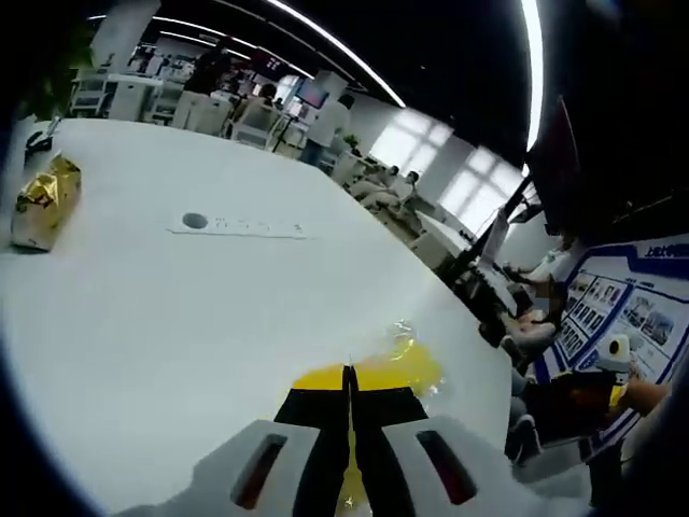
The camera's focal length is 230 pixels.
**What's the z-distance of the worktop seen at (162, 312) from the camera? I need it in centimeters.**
16.2 cm, roughly.

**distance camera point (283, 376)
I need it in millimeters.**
About 196 mm.

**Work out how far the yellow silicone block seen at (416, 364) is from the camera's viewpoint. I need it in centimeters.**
It's roughly 25.9 cm from the lens.

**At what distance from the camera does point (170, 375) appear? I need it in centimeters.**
I'd say 12.6 cm.

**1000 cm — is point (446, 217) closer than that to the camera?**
Yep.

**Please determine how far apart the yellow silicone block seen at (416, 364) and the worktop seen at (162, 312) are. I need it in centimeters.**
~29.4 cm

